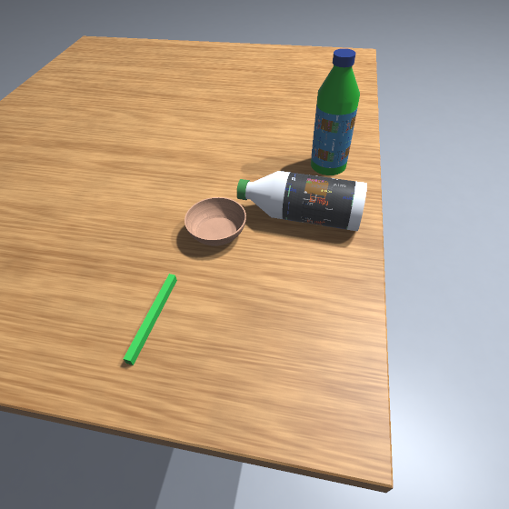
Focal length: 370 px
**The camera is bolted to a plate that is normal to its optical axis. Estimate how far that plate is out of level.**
About 41°.

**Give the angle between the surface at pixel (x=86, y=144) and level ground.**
About 0°.

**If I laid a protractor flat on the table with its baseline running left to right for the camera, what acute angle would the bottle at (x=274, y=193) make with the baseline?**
About 15°.

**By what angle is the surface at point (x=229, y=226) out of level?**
About 1°.

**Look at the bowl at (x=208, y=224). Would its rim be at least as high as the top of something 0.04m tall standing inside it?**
No.

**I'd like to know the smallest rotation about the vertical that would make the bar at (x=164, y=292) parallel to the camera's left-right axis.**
About 74°.

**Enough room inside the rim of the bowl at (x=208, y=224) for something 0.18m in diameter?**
No.

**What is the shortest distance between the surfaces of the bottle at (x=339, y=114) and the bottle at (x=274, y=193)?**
About 0.07m.

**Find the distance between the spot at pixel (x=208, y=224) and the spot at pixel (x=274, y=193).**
About 0.11m.

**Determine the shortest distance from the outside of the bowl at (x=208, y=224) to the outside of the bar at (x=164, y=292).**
About 0.06m.

